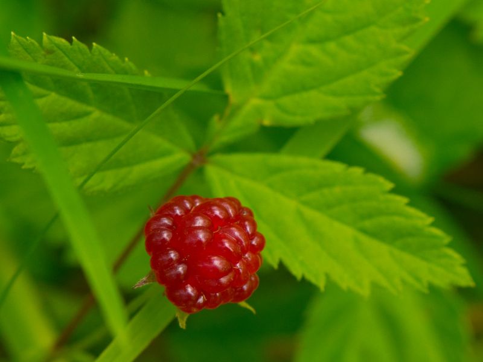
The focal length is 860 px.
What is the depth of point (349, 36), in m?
0.107
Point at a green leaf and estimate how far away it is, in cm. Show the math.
Pixel: (338, 222)
Opposite edges: (206, 166), (472, 282)
Apparent size = sqrt((472 - 206)**2 + (282 - 166)**2) = 290 px
True size ~ 3.6 cm
Depth = focal length * true size / apparent size = 860 * 3.6 / 290 = 10.7 cm
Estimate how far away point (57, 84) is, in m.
0.098
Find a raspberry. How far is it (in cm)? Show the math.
Pixel: (204, 251)
Opposite edges: (157, 210), (252, 293)
Apparent size = sqrt((252 - 157)**2 + (293 - 210)**2) = 126 px
True size ~ 1.3 cm
Depth = focal length * true size / apparent size = 860 * 1.3 / 126 = 8.9 cm
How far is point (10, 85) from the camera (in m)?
0.089
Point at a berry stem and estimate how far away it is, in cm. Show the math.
Pixel: (125, 253)
Opposite edges: (47, 358), (203, 148)
Apparent size = sqrt((203 - 47)**2 + (358 - 148)**2) = 262 px
True size ~ 3.4 cm
Depth = focal length * true size / apparent size = 860 * 3.4 / 262 = 11.2 cm
